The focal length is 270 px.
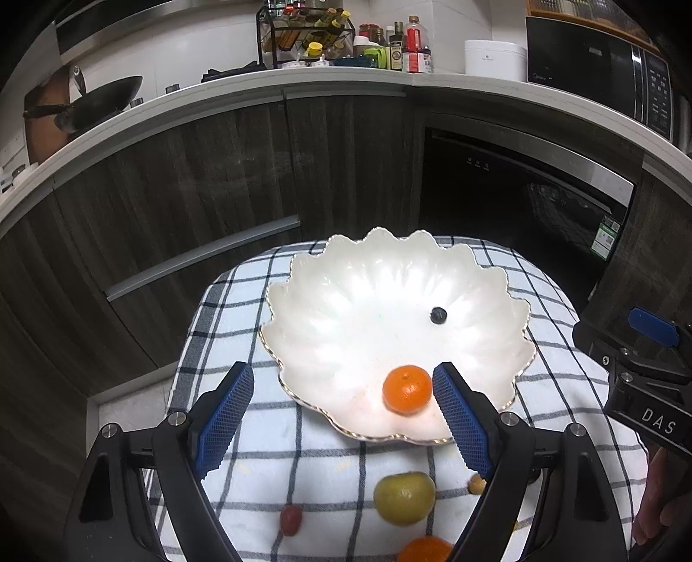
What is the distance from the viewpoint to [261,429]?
0.23 metres

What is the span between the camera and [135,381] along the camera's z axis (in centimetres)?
69.0

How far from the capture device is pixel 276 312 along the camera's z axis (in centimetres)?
27.3

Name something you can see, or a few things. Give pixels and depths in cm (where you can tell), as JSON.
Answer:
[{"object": "green-yellow citrus", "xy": [405, 498], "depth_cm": 14.4}, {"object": "wok", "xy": [104, 104]}, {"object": "red grape tomato", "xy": [291, 520], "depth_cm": 15.3}, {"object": "orange mandarin", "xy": [407, 390], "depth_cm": 21.5}, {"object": "white scalloped bowl", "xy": [346, 311], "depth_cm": 33.9}, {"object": "dark blueberry", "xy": [438, 314], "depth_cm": 31.0}]

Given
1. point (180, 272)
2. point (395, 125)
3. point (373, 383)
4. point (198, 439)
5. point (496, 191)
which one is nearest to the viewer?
point (198, 439)

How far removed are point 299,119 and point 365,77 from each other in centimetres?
20.6

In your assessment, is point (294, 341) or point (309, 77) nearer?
point (294, 341)

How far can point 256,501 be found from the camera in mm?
172

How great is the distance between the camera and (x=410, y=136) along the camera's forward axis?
697 millimetres

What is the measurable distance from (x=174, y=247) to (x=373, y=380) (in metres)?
0.58

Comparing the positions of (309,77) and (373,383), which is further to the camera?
(309,77)

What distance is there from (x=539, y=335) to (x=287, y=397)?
0.33m

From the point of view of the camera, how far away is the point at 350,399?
0.24 meters

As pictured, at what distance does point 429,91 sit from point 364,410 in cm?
79.6

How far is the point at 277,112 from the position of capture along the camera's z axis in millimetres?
494

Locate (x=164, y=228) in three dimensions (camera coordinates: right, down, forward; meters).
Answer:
(-0.426, -0.158, 0.516)

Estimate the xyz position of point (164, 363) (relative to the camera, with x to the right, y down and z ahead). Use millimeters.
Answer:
(-600, 231, 722)

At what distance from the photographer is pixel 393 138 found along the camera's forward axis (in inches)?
26.72
